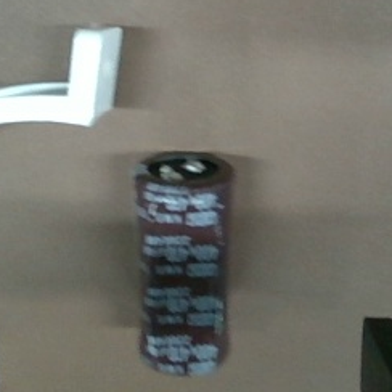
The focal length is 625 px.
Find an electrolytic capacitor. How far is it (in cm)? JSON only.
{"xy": [183, 262], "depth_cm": 17.7}
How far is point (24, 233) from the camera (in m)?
0.205
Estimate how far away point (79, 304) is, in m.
0.212
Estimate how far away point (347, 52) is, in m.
0.186
